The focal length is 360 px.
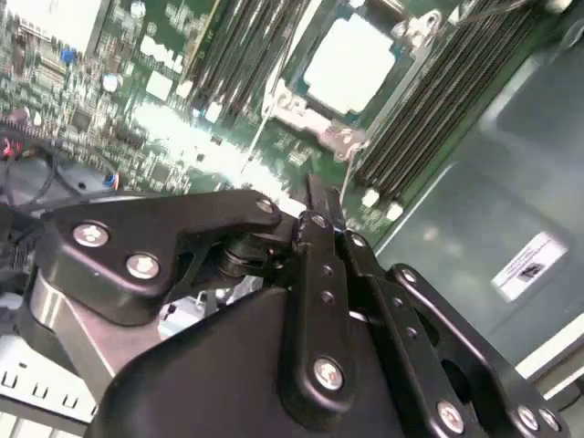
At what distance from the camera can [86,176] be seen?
263mm

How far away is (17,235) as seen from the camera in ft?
0.63

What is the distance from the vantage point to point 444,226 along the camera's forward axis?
0.719 ft

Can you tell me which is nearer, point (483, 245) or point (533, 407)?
point (533, 407)

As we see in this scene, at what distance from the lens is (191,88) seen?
21.0cm

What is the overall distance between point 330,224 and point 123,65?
17.7 cm

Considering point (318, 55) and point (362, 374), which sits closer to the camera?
point (362, 374)

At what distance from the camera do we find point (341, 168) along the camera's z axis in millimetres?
252

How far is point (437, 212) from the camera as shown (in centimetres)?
23.3

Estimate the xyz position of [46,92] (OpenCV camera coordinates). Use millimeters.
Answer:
(-155, -79, 226)

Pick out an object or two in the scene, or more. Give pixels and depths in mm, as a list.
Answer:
- cpu (351, 65): 214 mm

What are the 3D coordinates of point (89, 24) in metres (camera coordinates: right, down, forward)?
(-0.113, -0.109, 0.202)

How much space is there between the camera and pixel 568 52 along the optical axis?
20.0 cm

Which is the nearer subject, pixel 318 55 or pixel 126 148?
pixel 318 55

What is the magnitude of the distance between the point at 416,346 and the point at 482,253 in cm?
12.4

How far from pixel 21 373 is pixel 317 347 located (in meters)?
0.26

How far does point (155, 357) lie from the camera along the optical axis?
0.06m

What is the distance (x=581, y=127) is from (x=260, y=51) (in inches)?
6.75
